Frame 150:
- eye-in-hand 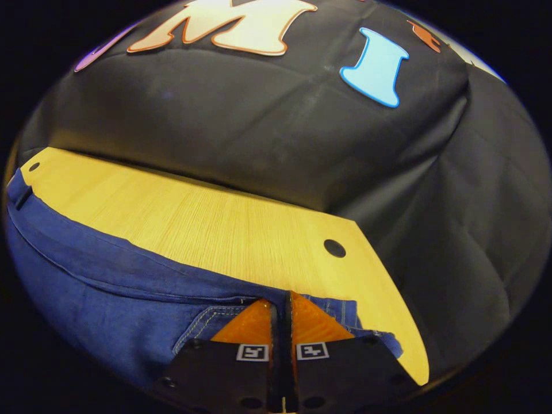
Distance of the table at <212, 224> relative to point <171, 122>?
20.4 cm
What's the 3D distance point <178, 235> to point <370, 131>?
41.3 cm
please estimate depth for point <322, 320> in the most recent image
9.5 cm
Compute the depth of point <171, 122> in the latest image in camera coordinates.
23.4 cm
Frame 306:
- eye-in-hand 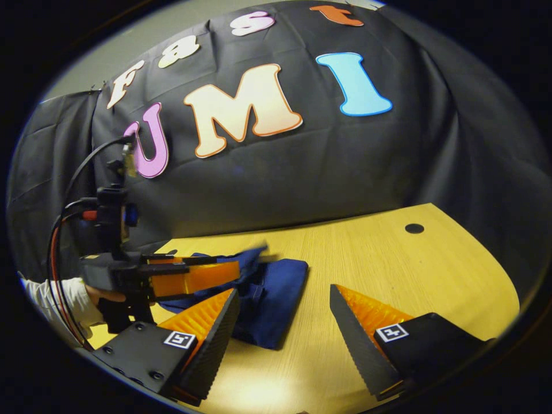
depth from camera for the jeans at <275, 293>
30.7 cm
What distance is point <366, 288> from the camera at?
27.6 cm
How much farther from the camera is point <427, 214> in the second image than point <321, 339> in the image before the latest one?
33.6 cm
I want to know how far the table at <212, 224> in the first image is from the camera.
27.6 cm
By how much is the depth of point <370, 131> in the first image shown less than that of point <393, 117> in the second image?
7.7 cm
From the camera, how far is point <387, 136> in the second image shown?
42.3 cm
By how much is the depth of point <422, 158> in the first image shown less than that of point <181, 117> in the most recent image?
8.5 cm
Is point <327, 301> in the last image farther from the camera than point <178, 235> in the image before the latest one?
Yep
